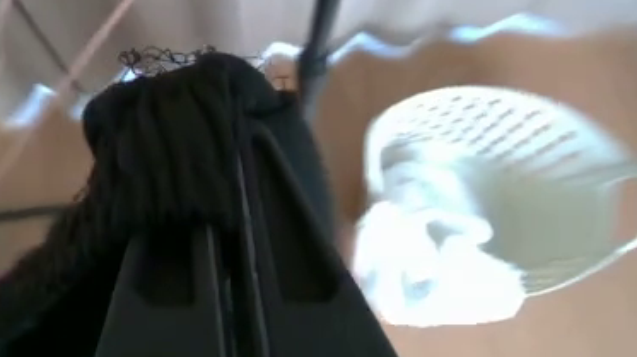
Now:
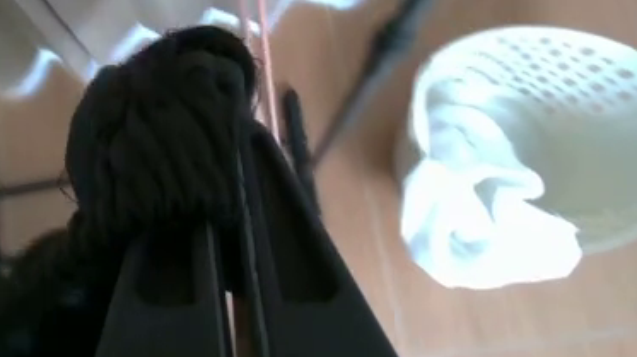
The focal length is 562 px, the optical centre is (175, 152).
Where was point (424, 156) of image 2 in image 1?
[378, 198]
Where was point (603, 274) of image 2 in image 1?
[559, 330]
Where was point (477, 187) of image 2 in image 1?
[428, 228]
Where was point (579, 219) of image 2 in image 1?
[524, 265]
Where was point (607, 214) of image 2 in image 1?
[552, 265]
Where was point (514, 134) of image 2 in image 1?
[475, 190]
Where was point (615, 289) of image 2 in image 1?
[570, 345]
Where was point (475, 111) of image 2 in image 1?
[439, 167]
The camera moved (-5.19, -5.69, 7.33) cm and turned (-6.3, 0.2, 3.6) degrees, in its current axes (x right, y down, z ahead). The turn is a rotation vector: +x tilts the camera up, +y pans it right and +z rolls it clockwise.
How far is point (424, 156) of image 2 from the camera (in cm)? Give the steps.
Match in image 1: (378, 198)
Lens distortion: small
Without the rotation = (378, 198) rotated by (6.3, -0.2, -3.6) degrees = (376, 123)
Shift in x = 376 − 424 = -48 px
Pixels from centre = 376 − 175 = 201 px
Depth = (focal length × move right − pixels from centre × move ahead) / shift = (562 × (-5.19) − 201 × 7.33) / (-48) = (-2916.78 − 1473.33) / (-48) = -4390.11 / (-48) = 91.5 cm
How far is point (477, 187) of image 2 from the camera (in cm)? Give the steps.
Match in image 1: (428, 228)
Lens distortion: small
Without the rotation = (428, 228) rotated by (6.3, -0.2, -3.6) degrees = (426, 150)
Shift in x = 426 − 477 = -51 px
Pixels from centre = 426 − 175 = 251 px
Depth = (focal length × move right − pixels from centre × move ahead) / shift = (562 × (-5.19) − 251 × 7.33) / (-51) = (-2916.78 − 1839.83) / (-51) = -4756.61 / (-51) = 93.3 cm
